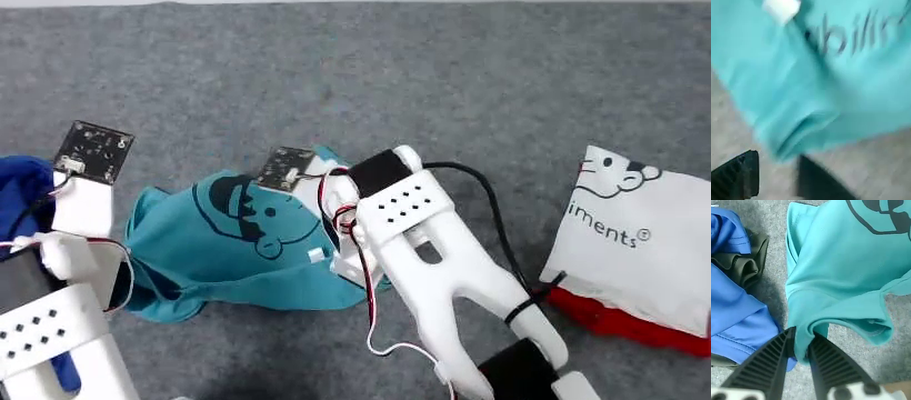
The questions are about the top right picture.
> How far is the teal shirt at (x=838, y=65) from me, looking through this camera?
16.8 cm
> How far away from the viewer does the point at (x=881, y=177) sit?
20.6 cm
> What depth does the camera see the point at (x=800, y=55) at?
16.0 cm
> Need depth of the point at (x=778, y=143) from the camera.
17.0 cm
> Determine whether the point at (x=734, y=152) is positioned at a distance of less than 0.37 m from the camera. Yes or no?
yes
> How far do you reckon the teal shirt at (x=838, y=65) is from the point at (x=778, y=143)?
5.6 cm
